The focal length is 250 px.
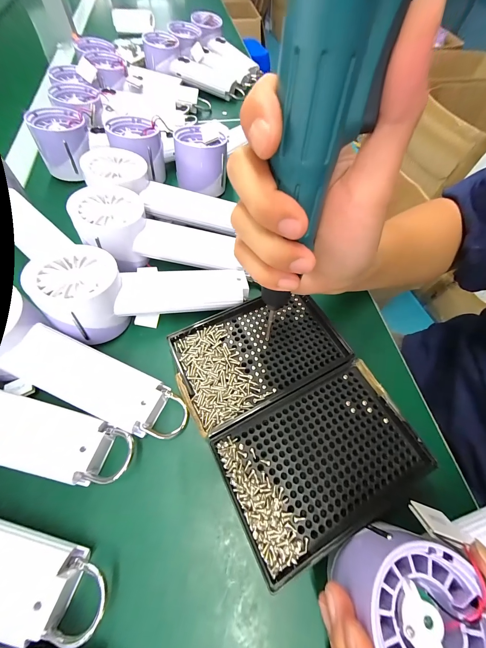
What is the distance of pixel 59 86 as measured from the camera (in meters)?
0.333

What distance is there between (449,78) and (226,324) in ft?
6.603

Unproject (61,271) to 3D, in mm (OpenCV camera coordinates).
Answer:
(-143, -42, 195)

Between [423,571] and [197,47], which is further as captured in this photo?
[197,47]

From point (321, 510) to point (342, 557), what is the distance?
0.079 feet

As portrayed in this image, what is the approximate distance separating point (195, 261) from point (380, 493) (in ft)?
0.804

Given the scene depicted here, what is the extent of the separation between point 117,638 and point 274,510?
0.116 meters

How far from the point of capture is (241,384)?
7.90 inches

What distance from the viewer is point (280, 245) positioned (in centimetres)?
13.1

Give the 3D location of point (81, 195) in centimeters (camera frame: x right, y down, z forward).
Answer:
(-15.1, -12.1, 23.1)

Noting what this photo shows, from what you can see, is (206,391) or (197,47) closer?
(206,391)

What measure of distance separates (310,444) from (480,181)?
30.9 centimetres

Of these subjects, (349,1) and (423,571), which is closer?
(349,1)

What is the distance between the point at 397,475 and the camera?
0.177 metres

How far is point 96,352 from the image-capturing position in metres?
0.197

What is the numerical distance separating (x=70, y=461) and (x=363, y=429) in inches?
8.21

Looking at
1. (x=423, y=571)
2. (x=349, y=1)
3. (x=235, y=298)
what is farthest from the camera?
(x=235, y=298)

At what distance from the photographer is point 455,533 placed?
0.135 metres

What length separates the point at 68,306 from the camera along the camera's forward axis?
181 mm

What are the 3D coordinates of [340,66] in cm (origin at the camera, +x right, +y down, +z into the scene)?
(3.6, -9.4, 9.0)

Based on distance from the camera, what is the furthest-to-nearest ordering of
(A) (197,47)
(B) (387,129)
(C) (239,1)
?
(C) (239,1) > (A) (197,47) > (B) (387,129)

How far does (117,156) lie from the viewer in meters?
0.272

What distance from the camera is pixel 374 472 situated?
0.176m
